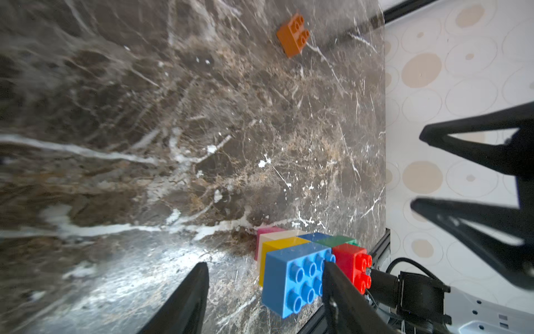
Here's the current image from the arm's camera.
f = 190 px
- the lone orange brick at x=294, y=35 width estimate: 4 centimetres
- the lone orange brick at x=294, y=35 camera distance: 22 centimetres
